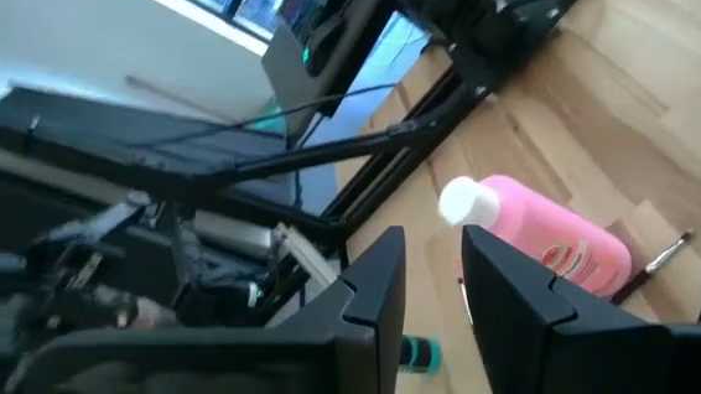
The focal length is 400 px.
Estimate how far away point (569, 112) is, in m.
0.378
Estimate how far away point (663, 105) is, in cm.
31.2
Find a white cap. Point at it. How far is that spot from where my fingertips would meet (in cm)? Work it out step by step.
Where the fingertips would meet: pixel (441, 239), depth ≈ 10.9 cm
White cap: pixel (470, 207), depth ≈ 21.1 cm
Forward = object depth - fingertip depth = 21.1 - 10.9 = 10.2 cm
Right of the fingertips ≈ 2.5 cm
Down from the fingertips ≈ 0.1 cm
Straight-line distance = sqrt(forward^2 + right^2 + down^2) = sqrt(10.2^2 + 2.5^2 + 0.1^2) = 10.5 cm
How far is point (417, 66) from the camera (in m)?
0.621
